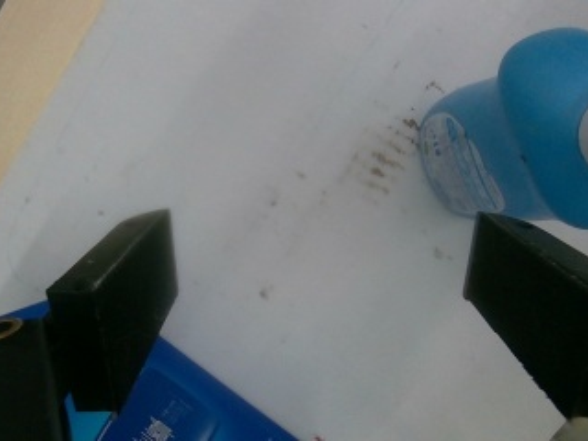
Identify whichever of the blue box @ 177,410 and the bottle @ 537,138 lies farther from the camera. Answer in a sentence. Of the blue box @ 177,410 and the bottle @ 537,138, the one sitting further away is the blue box.
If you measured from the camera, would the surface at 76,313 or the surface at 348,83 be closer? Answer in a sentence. Comparing the surface at 76,313 with the surface at 348,83, the nearer to the camera is the surface at 76,313.
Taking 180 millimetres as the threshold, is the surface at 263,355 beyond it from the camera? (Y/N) Y
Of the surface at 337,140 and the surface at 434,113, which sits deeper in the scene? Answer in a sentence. Between the surface at 337,140 and the surface at 434,113, the one lying at greater depth is the surface at 337,140.
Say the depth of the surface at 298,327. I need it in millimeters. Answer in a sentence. In this image, the depth of the surface at 298,327 is roughly 333 millimetres.
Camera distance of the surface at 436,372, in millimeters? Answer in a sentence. The z-distance from the camera to the surface at 436,372 is 328 millimetres.
